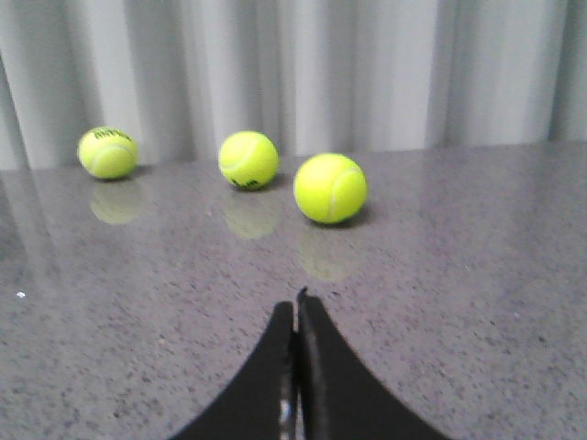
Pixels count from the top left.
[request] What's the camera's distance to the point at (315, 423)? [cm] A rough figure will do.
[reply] It's about 7 centimeters away.
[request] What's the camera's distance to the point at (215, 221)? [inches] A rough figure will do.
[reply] About 18 inches.
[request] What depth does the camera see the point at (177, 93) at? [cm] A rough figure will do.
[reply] Around 65 centimeters.
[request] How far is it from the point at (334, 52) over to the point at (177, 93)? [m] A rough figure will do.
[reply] roughly 0.23 meters
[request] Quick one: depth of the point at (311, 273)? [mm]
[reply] Depth: 345 millimeters.
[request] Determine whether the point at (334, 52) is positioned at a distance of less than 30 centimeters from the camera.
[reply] no
